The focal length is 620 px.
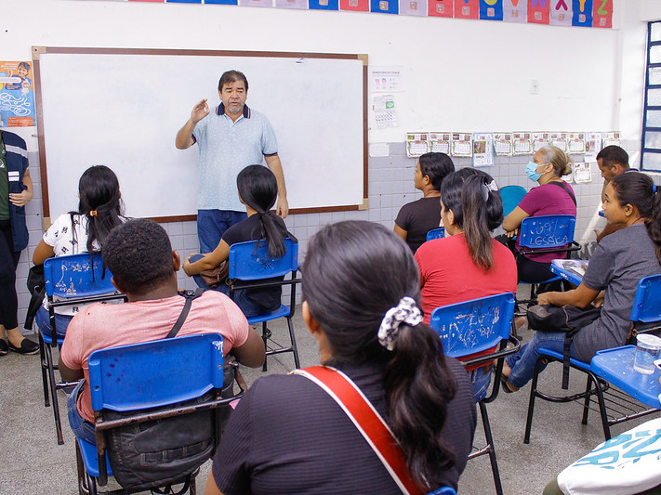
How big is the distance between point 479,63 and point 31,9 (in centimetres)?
350

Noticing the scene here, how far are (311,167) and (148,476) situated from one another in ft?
11.1

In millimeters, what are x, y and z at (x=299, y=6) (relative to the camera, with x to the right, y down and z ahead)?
(-231, -1820, 4658)

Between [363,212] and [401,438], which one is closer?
[401,438]

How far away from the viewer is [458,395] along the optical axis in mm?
1163

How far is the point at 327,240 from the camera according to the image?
1.09 m

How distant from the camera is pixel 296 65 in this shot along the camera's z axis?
4.69m

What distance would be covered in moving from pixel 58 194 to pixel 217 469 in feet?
11.9

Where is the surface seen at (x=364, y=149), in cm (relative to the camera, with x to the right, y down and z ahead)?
(28, -79, 501)

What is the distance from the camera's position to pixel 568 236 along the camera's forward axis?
162 inches

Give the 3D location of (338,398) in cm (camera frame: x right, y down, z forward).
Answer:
(1, 25, 101)

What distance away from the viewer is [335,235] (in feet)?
3.57

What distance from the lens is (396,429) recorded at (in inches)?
39.3

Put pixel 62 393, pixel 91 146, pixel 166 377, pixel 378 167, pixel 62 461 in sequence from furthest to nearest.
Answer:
pixel 378 167
pixel 91 146
pixel 62 393
pixel 62 461
pixel 166 377

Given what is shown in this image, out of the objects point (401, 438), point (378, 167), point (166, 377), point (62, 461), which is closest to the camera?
point (401, 438)

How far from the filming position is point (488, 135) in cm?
549

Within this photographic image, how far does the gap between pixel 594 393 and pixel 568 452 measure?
308 mm

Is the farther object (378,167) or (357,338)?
(378,167)

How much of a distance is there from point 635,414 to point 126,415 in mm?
2007

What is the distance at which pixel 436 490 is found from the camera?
1084 mm

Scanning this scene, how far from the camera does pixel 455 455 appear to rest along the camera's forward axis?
43.4 inches

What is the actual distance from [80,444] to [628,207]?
2.32 m

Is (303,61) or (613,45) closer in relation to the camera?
(303,61)
